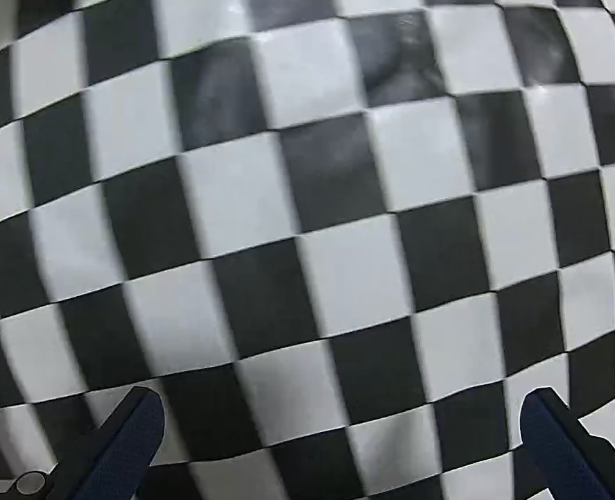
[request] Find a checkered cloth. Give the pixel, then the depth in m.
[reply] (345, 185), 0.133 m
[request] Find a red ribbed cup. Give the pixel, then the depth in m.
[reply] no red ribbed cup visible
